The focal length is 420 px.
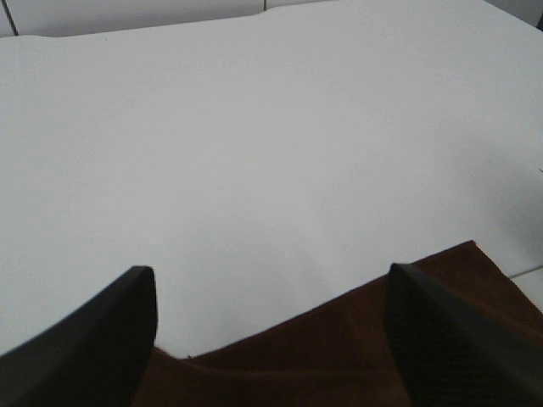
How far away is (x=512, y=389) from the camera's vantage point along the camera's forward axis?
0.209ft

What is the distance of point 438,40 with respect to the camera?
0.678 metres

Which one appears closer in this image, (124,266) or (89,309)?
(89,309)

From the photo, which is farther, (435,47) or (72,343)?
(435,47)

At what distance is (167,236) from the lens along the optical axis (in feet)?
1.235

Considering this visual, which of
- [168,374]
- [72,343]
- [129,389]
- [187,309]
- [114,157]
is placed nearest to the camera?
[72,343]

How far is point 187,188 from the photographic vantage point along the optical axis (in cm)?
42.0

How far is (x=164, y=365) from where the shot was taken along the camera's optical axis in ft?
0.953

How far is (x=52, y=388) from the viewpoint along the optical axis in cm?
6.5

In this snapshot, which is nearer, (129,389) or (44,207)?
(129,389)

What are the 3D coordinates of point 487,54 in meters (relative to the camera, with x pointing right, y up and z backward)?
(0.332, 0.199, -0.646)

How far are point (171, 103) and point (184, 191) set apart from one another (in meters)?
0.159

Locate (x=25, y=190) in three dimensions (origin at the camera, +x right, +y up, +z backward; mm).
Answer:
(-237, -5, -409)

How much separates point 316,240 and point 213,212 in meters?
0.101

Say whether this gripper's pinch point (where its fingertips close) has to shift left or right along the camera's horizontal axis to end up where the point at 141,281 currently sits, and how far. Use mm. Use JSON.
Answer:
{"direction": "left", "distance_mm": 32}

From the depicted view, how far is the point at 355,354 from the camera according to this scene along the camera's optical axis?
303 mm

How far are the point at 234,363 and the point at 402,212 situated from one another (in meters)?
0.212

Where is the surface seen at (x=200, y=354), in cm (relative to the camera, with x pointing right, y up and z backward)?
(-5.0, -12.1, -30.2)

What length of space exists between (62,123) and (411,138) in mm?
404

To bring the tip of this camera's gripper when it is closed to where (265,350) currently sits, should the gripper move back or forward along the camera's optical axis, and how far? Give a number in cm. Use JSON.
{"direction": "forward", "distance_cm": 18.2}

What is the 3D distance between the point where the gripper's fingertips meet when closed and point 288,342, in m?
0.206

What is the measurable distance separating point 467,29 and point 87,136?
626mm

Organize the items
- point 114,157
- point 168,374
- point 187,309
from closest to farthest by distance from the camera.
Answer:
point 168,374 < point 187,309 < point 114,157

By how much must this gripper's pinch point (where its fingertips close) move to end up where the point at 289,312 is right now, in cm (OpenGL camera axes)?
(1.5, -6.7, -20.5)

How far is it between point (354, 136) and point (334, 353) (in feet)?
0.861

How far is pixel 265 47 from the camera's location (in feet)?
2.113

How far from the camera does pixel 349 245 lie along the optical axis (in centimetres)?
37.4
